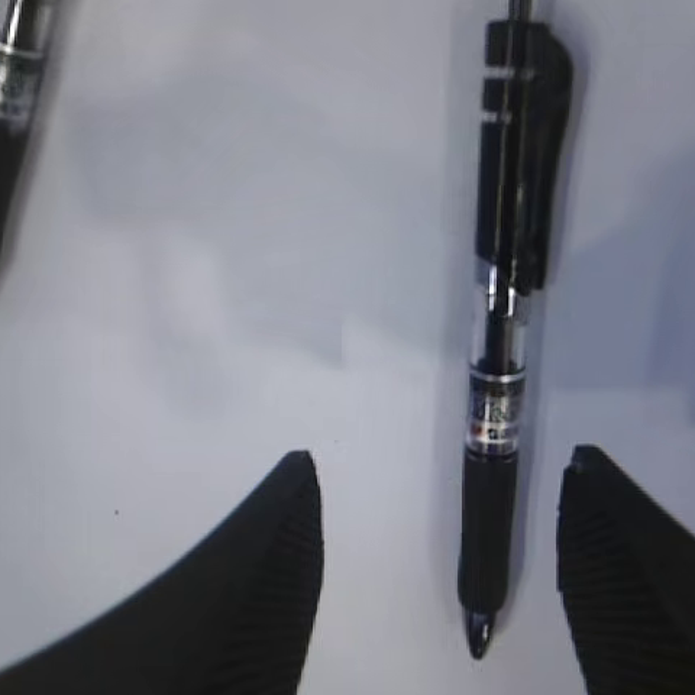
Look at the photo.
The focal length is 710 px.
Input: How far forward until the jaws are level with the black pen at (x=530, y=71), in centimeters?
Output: About 3.1 cm
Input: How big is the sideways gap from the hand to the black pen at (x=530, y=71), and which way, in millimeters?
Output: Right by 18 mm
